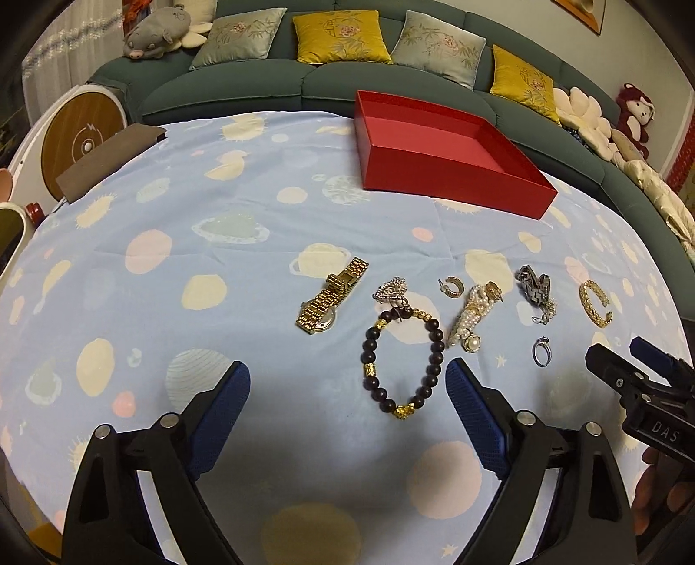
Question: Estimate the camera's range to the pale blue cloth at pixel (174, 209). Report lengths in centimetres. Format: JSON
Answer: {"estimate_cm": 21.6}

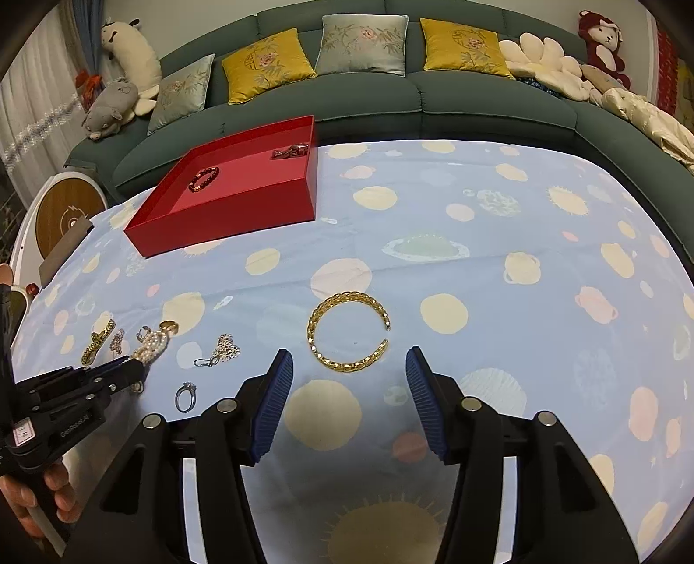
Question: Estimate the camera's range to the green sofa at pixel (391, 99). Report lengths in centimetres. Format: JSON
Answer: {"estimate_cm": 73.3}

